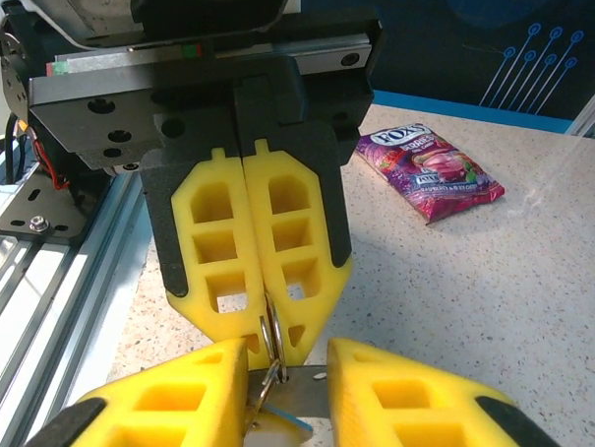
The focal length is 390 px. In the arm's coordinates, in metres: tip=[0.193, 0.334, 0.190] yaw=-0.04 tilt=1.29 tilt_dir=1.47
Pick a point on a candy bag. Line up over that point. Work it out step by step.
Candy bag: pixel (439, 180)
Going straight down, the gripper lands at: (283, 367)
Offset right in the image ≈ 0.201 m
Offset up in the image ≈ 0.294 m
Image right, in the arm's axes = (cos(yaw), sin(yaw)) = (cos(-0.04), sin(-0.04)) = (0.999, -0.040)
Image up, in the arm's axes = (-sin(yaw), cos(yaw)) = (0.040, 0.999)
Move = offset right · image right + offset up · image up = 0.201 · (0.999, -0.040) + 0.294 · (0.040, 0.999) = (0.213, 0.286) m
Target = tip + move = (0.193, 0.334) + (0.213, 0.286) = (0.406, 0.620) m
Length of the move = √(0.213² + 0.286²) = 0.357 m
Lined up before the move (within 0.02 m)? 0.357 ≥ 0.02, so no
